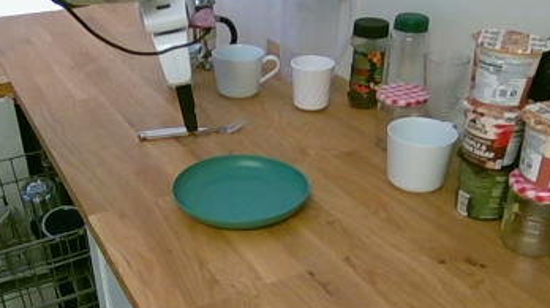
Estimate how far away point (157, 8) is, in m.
0.894
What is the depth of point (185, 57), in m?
0.892
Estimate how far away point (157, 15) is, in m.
0.883
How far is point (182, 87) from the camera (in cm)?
95.3
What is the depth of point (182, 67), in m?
0.898
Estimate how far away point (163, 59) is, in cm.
89.0
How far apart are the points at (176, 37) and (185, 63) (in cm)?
4.0
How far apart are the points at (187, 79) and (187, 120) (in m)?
0.099
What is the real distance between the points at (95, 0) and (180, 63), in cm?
14.4
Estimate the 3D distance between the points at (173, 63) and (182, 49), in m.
0.025
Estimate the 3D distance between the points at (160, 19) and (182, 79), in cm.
9.0
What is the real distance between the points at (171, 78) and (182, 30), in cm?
7.0
